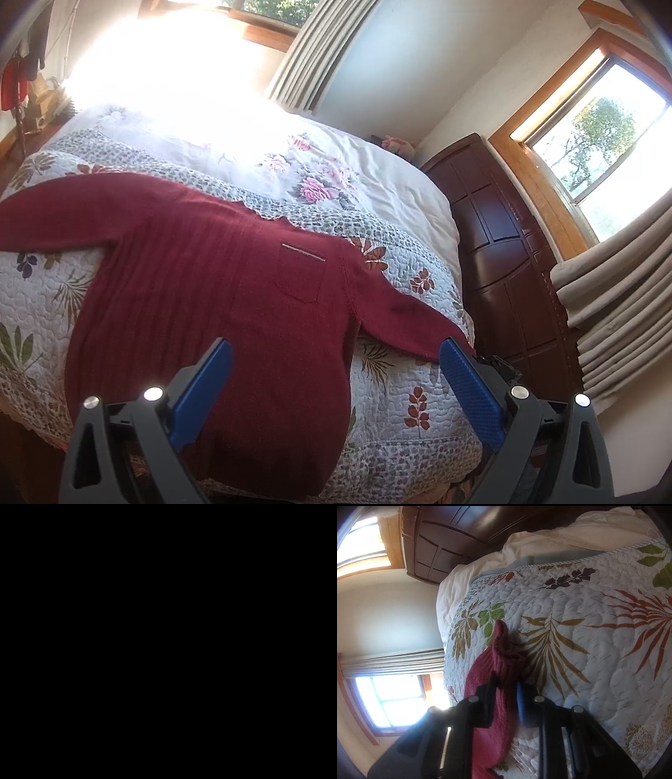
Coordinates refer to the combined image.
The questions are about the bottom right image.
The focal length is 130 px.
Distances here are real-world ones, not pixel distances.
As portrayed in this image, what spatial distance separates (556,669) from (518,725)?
0.231 feet

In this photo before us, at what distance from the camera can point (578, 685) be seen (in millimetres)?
70

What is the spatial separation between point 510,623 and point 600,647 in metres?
0.097

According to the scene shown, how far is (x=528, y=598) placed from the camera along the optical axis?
0.145m

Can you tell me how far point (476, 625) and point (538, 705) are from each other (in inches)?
6.15

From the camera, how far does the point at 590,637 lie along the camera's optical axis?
7.4 cm

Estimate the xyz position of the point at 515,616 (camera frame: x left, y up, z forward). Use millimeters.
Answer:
(-12, 30, 141)

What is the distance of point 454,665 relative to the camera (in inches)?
9.86

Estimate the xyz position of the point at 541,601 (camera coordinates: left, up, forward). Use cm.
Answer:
(-3.8, 4.4, 12.7)

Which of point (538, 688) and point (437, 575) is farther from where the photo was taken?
point (437, 575)

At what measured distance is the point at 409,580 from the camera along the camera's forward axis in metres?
1.185

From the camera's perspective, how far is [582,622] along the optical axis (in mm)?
83

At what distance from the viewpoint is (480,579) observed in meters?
0.394

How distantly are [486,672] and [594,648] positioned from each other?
110mm

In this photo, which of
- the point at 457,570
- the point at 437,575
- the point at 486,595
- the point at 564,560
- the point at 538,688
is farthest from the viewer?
the point at 437,575

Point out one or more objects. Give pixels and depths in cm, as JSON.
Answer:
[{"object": "quilt", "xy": [598, 653], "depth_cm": 6.5}]

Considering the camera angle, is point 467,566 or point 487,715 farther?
point 467,566

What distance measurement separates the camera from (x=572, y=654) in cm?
8.0
